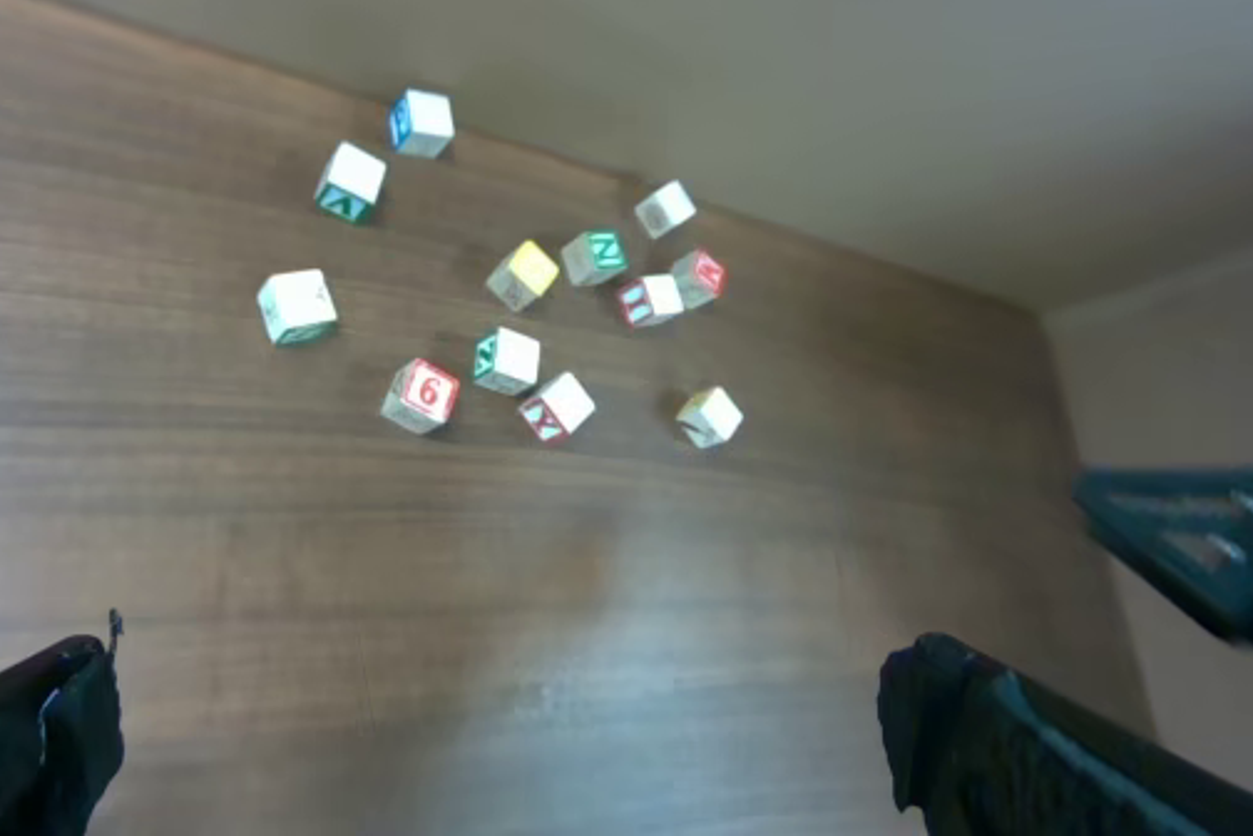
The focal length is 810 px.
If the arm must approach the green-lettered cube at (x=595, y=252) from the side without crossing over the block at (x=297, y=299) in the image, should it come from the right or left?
right
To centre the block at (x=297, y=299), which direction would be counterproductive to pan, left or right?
right
